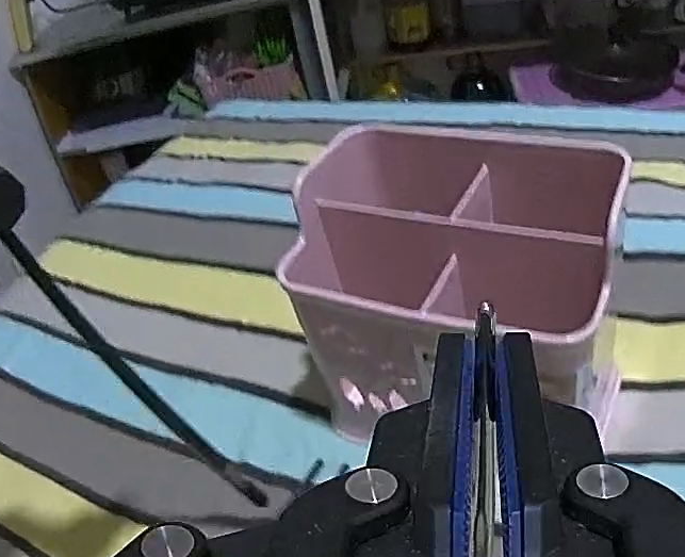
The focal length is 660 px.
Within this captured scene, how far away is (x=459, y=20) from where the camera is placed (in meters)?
1.565

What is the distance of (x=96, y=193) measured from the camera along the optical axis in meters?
1.680

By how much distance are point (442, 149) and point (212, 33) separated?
1250mm

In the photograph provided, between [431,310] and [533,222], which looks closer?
[431,310]

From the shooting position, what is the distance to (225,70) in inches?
54.35

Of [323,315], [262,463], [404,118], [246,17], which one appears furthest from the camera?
[246,17]

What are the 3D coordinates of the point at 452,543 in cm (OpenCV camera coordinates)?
(1.2, 3.2, 7.3)

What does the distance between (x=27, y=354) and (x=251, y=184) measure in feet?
0.814

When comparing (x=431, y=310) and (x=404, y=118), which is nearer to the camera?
(x=431, y=310)

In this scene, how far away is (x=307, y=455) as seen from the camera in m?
0.352

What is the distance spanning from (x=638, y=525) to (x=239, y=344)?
0.380 metres

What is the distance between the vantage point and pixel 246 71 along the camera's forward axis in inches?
53.07

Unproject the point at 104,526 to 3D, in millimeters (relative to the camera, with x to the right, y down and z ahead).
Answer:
(-141, 143, 342)

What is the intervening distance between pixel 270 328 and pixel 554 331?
0.683ft

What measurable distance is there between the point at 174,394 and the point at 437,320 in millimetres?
218

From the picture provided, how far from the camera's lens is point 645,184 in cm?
46.4

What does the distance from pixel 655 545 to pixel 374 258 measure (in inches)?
10.23

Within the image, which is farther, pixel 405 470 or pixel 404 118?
pixel 404 118

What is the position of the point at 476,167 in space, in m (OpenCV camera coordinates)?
(0.065, -0.054, 0.314)

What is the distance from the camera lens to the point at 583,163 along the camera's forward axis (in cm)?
28.0

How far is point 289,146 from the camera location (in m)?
0.646

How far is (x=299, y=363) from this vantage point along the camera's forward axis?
0.408m

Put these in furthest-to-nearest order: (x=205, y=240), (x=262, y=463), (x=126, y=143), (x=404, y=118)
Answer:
(x=126, y=143)
(x=404, y=118)
(x=205, y=240)
(x=262, y=463)
